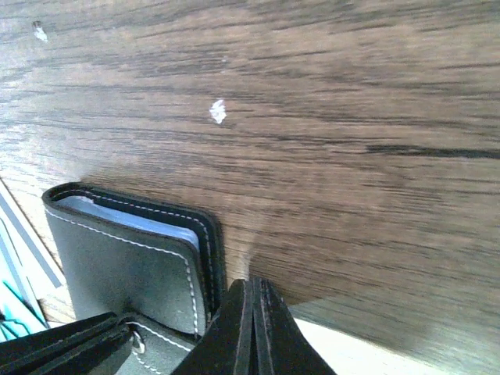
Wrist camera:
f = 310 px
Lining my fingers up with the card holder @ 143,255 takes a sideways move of 0.03 m left.
